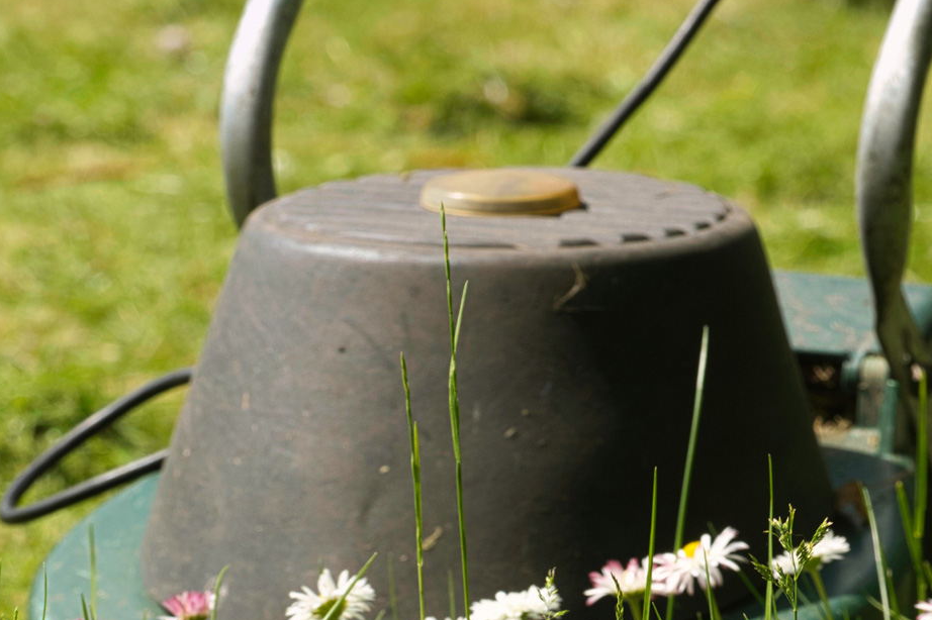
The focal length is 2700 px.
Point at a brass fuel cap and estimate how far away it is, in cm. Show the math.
Pixel: (501, 194)
Edges: (420, 192), (580, 194)
Span in the image = √((580 − 420)² + (194 − 192)²) = 160 px
Actual span ≈ 6.8 cm
Depth = focal length × actual span / span in the image = 2700 × 6.8 / 160 = 114.8 cm
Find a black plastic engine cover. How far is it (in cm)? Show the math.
Pixel: (521, 401)
Edges: (165, 465), (788, 342)
Span in the image = √((788 − 165)² + (465 − 342)²) = 635 px
Actual span ≈ 25.6 cm
Depth = focal length × actual span / span in the image = 2700 × 25.6 / 635 = 108.9 cm
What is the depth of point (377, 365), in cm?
107.8
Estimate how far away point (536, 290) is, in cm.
106.3
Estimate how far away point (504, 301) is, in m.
1.065
